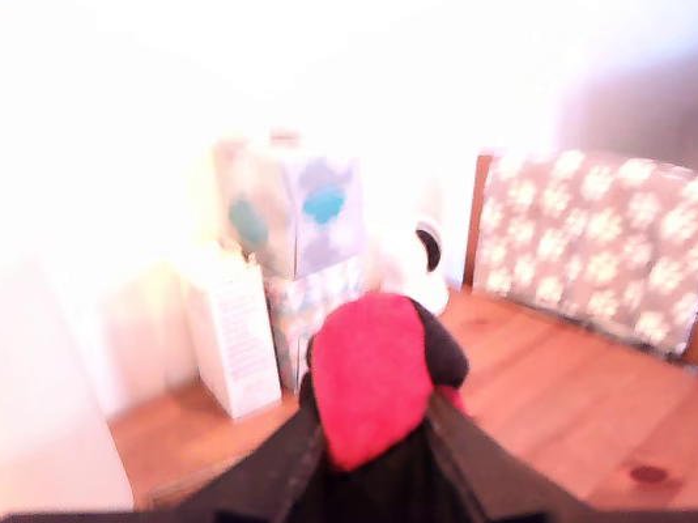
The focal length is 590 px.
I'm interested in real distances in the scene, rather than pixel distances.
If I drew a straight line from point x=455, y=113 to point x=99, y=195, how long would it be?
40.4 cm
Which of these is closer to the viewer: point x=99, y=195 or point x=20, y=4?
point x=20, y=4
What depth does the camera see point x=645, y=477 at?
45.1 cm
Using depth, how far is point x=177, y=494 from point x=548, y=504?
45.9 cm
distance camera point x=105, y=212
51.1 cm
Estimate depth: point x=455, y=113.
69.4 cm
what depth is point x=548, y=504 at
7.9 cm
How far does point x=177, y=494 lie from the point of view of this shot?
47.7 cm
